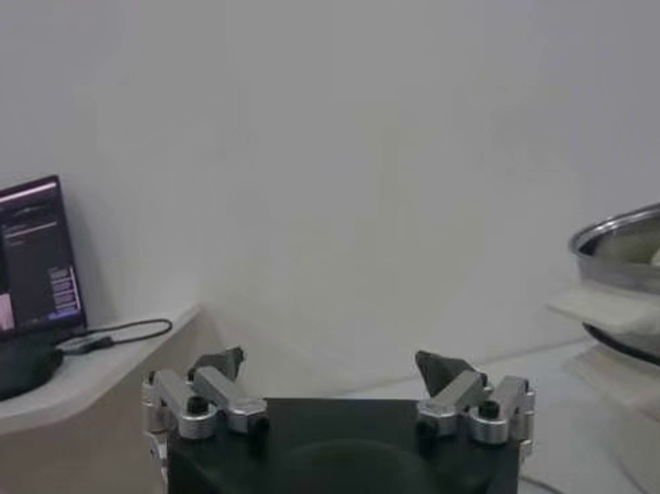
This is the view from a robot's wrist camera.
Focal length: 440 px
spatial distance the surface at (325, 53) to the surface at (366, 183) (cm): 20.5
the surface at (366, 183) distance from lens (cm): 69.0
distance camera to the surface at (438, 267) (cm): 69.8
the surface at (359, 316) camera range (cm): 70.8
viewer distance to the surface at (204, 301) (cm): 71.3
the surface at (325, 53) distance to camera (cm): 67.3
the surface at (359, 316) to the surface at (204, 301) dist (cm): 25.1
